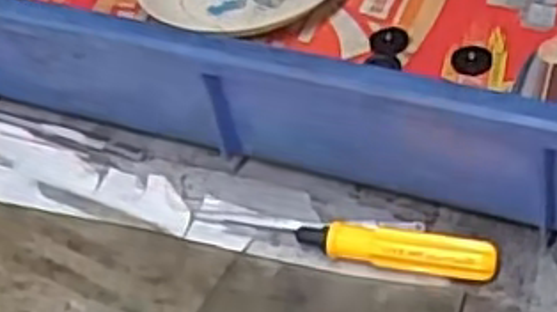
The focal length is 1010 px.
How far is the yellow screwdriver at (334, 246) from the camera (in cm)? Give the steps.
Opposite edges: (197, 215), (500, 265)
Real span parallel to the image plane ≈ 12.9 cm
Span in pixels = sqrt((500 - 197)^2 + (265 - 215)^2) = 307 px
Depth = focal length * real span / span in pixels = 1010 * 12.9 / 307 = 42.4 cm
